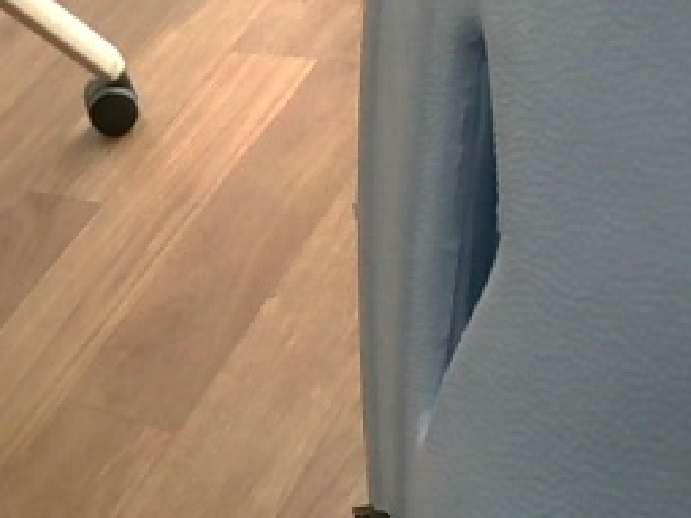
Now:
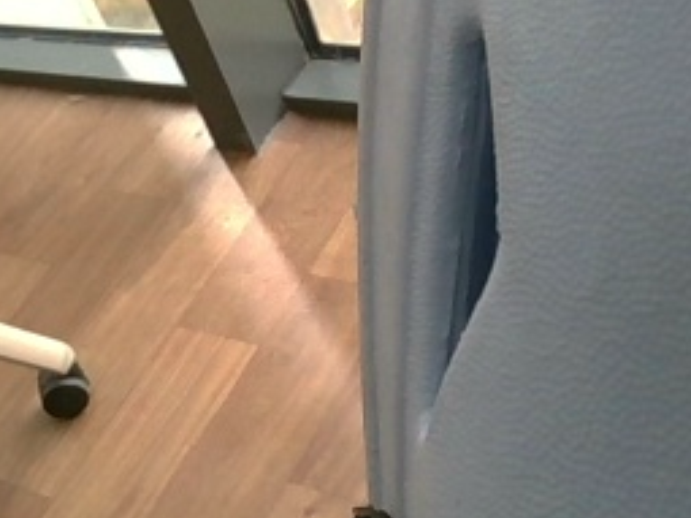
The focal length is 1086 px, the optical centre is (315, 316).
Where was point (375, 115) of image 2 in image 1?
on the gripper
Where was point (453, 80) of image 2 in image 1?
on the gripper
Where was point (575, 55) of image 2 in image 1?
on the gripper
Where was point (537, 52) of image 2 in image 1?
on the gripper
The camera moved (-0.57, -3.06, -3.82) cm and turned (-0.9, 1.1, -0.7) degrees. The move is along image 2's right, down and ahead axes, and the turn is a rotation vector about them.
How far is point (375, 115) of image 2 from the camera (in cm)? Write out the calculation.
Same point in image 1: it moves with the camera, so can't triangulate
Estimated depth ~ 10.1 cm
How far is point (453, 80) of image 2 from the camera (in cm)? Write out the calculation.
Same point in image 1: it moves with the camera, so can't triangulate
Estimated depth ~ 8.5 cm
